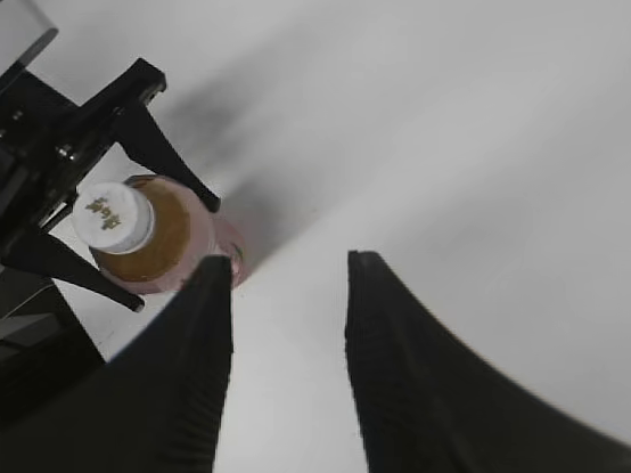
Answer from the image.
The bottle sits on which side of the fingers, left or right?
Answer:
left
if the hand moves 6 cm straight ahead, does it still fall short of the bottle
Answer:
yes
